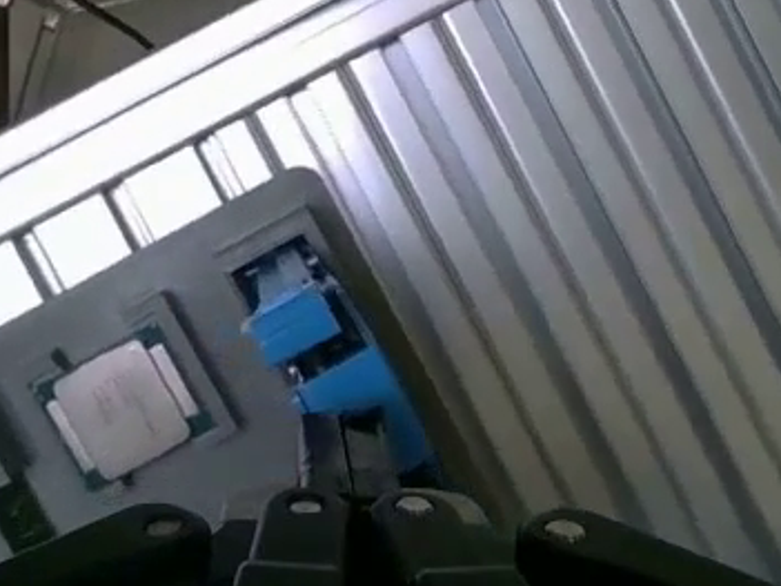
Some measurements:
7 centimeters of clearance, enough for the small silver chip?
Yes.
